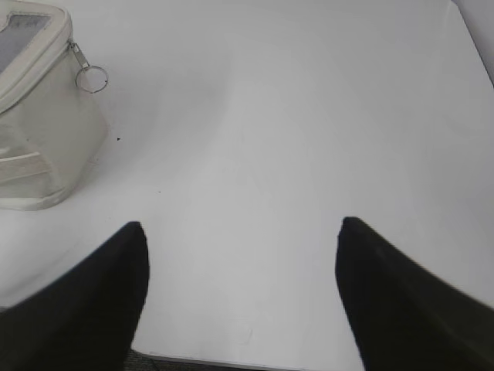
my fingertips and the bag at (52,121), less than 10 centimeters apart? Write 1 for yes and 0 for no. 0
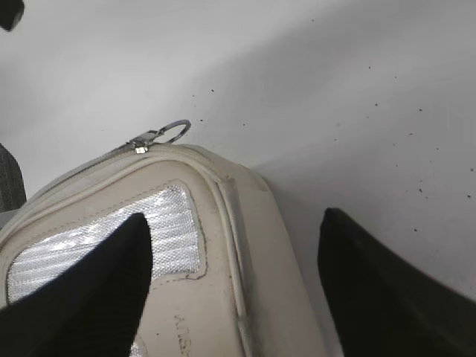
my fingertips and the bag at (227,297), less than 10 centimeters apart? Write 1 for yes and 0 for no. 1
